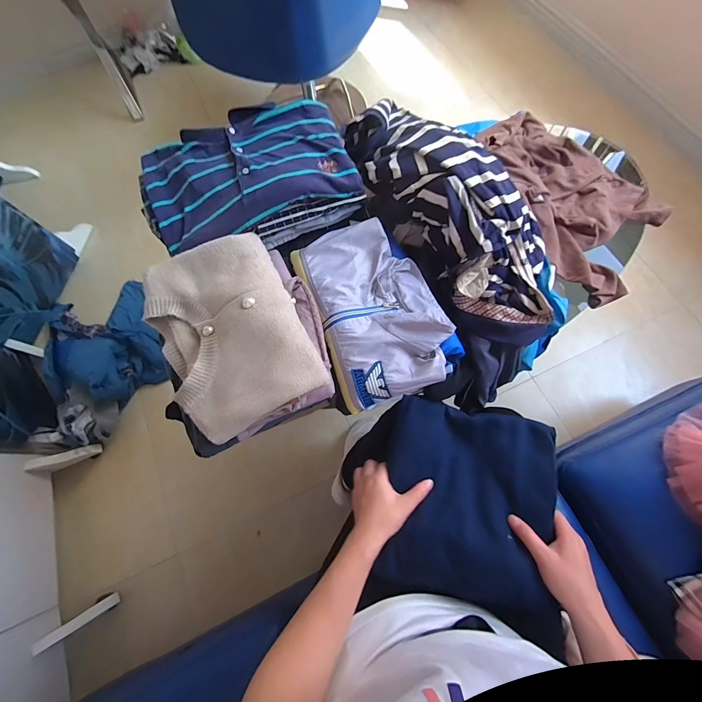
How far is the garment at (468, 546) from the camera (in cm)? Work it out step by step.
Endpoints: (401, 400), (562, 662)
Real span ≈ 44.4 cm
Span in the image = √((562 − 401)² + (662 − 400)²) = 308 px
Focal length ≈ 320 px
Distance from the camera = focal length × real span ÷ span in the image = 320 × 44.4 ÷ 308 = 46.1 cm
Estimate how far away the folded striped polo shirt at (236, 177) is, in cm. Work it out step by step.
Endpoints: (142, 205), (343, 140)
Real span ≈ 35.7 cm
Span in the image = √((343 − 142)² + (205 − 140)²) = 211 px
Distance from the camera = focal length × real span ÷ span in the image = 320 × 35.7 ÷ 211 = 54.1 cm
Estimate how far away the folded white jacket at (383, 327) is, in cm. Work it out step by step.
Endpoints: (347, 226), (410, 394)
Real span ≈ 29.9 cm
Span in the image = √((410 − 347)² + (394 − 226)²) = 179 px
Distance from the camera = focal length × real span ÷ span in the image = 320 × 29.9 ÷ 179 = 53.5 cm
